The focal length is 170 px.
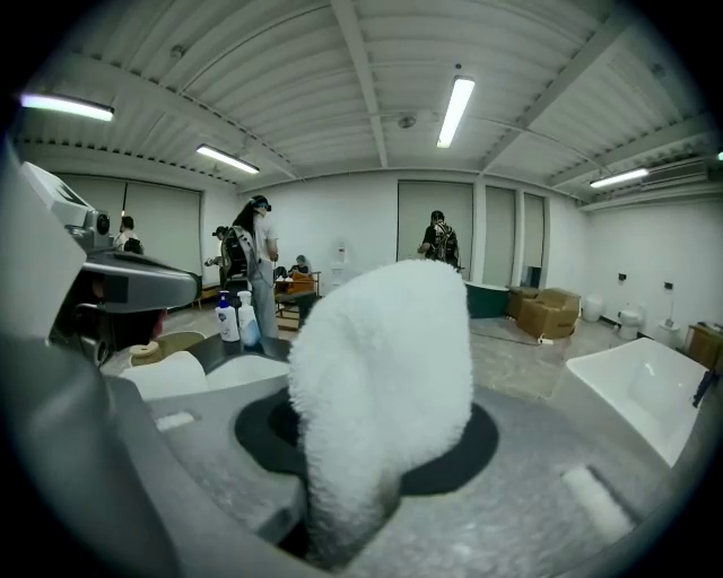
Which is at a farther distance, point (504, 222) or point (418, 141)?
point (504, 222)

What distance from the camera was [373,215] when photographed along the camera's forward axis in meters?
3.32

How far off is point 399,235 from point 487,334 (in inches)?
94.11

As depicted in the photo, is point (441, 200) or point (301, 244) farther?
point (301, 244)

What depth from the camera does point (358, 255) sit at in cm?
349.1

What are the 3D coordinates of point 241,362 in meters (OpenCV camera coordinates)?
(-0.358, 0.225, 0.401)

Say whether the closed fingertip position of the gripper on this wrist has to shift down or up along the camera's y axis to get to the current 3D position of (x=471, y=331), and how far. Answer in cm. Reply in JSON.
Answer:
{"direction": "down", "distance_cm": 63.4}

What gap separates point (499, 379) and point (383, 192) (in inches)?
137.67

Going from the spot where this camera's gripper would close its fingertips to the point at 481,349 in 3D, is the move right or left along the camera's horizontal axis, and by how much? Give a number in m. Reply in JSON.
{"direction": "right", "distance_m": 1.387}

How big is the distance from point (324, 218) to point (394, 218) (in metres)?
1.48

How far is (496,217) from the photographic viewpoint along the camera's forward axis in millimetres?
2964

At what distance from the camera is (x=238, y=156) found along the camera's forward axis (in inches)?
89.53

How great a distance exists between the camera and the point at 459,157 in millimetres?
2537

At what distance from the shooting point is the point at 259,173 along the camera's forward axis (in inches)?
123.58

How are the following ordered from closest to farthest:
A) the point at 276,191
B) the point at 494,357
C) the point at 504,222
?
the point at 494,357 → the point at 504,222 → the point at 276,191

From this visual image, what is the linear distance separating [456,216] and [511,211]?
4.254 ft

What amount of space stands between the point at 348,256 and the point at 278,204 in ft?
7.12

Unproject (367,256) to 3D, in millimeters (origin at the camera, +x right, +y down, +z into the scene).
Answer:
(25, -565, 3467)

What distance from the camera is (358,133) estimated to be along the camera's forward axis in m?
2.12

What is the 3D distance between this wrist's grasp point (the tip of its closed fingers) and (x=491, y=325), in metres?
3.12

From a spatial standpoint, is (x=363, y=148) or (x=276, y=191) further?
(x=276, y=191)

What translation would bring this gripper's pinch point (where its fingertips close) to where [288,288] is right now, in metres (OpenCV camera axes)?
(-1.230, 0.010, 2.480)

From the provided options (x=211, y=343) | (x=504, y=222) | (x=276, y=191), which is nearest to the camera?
(x=211, y=343)

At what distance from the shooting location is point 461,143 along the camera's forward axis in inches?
83.37

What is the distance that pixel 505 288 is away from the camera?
2.74 metres

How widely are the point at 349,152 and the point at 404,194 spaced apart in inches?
53.14

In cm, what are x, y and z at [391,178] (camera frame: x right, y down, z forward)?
(50.4, -213.7, 313.5)
